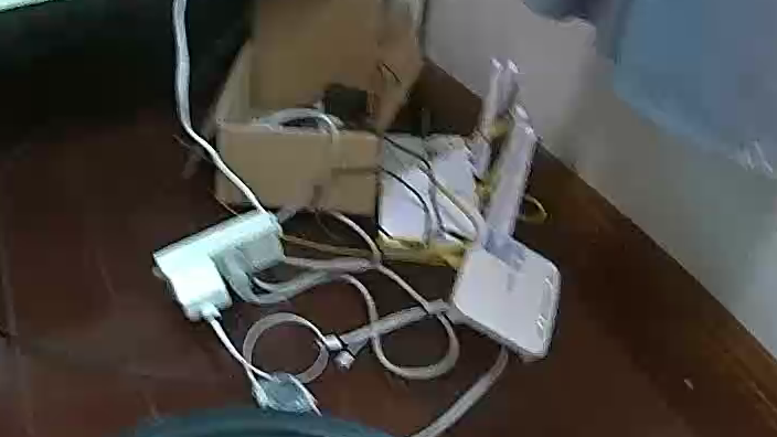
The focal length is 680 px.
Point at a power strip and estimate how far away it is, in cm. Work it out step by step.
Pixel: (217, 259)
Edge pixels: (171, 291), (281, 240)
Apparent span = √((281 - 171)² + (291 - 240)²) = 121 px
Real span ≈ 13.3 cm
Distance from the camera = focal length × real span / apparent span = 680 × 13.3 / 121 = 74.7 cm
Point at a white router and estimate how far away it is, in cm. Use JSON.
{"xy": [501, 280], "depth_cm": 71.3}
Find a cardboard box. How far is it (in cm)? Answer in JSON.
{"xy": [296, 137], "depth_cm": 78.9}
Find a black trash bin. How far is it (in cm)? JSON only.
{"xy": [263, 429], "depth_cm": 33.3}
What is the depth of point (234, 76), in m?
0.919
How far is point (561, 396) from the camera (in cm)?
65.4
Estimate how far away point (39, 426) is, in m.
0.604
